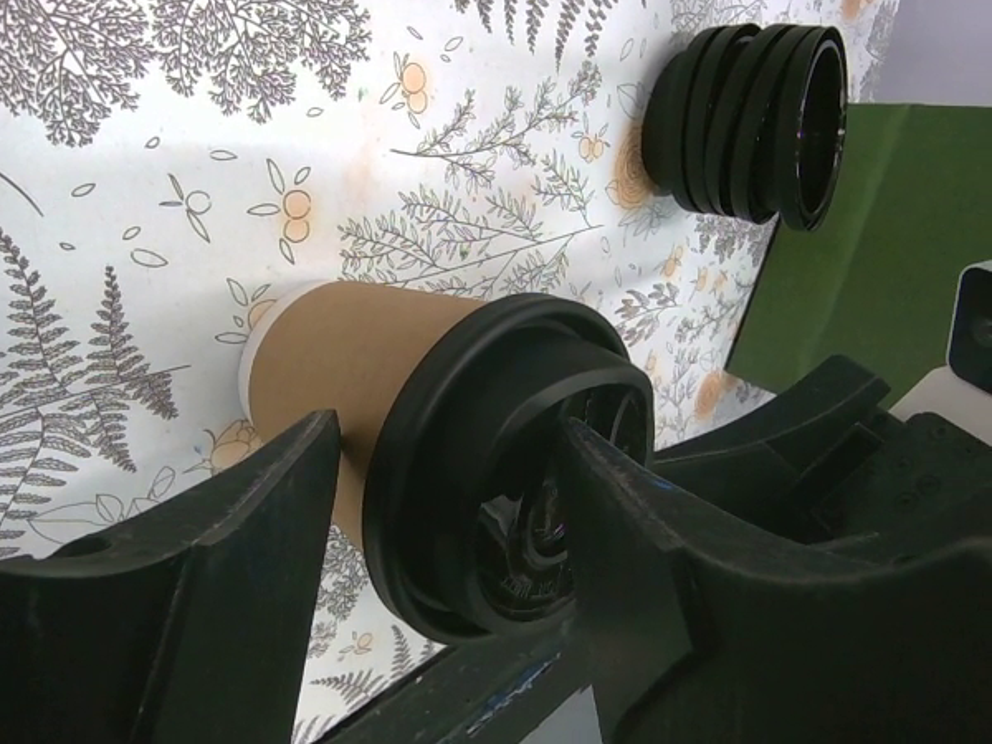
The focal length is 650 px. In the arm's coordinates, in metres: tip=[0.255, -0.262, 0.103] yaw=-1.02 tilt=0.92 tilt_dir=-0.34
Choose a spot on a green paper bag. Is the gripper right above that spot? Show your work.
Green paper bag: pixel (862, 288)
Where the gripper would land: (444, 431)
Gap right in the image: about 0.401 m
Gap up in the image: about -0.039 m (measured parallel to the ground, though from here the point appears above the landing spot)
Image right, in the arm's axes = (cos(yaw), sin(yaw)) = (cos(-1.02), sin(-1.02)) = (0.523, -0.852)
Image up, in the arm's axes = (-sin(yaw), cos(yaw)) = (0.852, 0.523)
Move = gap right * image right + gap up * image up = 0.401 * (0.523, -0.852) + (-0.039) * (0.852, 0.523) = (0.176, -0.362) m
Target = tip + move = (0.255, -0.262) + (0.176, -0.362) = (0.431, -0.624) m
Length of the move = sqrt(0.176^2 + (-0.362)^2) = 0.403 m
Lined up (within 0.02 m)? 0.403 >= 0.02, so no
